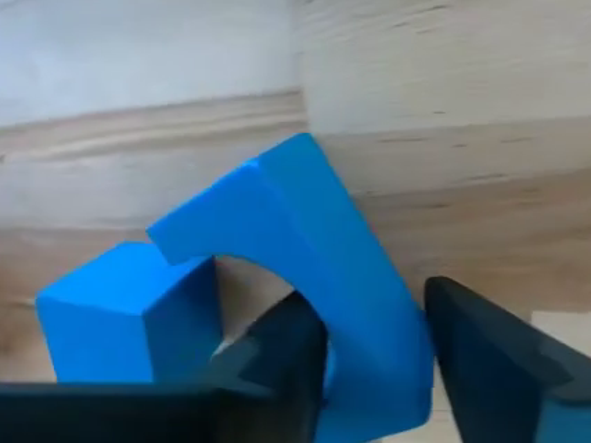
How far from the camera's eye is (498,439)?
0.068 metres

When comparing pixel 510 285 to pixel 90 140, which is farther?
pixel 90 140

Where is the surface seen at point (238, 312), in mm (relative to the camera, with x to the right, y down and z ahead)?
(-15, 25, 127)

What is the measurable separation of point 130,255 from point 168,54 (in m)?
0.053

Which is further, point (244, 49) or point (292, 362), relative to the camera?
point (244, 49)

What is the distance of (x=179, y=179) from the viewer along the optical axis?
118mm

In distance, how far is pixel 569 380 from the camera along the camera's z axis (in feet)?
0.186

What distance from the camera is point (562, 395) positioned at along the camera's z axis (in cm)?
5.3

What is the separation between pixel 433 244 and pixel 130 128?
0.263 feet

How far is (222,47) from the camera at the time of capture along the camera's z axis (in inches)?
3.98

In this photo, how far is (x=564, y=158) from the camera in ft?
0.270

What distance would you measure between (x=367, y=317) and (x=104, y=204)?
0.083m

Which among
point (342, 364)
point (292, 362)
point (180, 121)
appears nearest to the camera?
point (292, 362)

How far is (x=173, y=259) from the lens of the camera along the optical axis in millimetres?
97

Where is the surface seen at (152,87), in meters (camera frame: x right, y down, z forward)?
(-0.034, -0.032, 0.111)

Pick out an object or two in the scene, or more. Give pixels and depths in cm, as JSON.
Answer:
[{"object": "blue arch block", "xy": [332, 230], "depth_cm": 8.7}]

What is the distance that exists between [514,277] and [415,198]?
0.092 ft

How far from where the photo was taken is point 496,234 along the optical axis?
3.65 inches
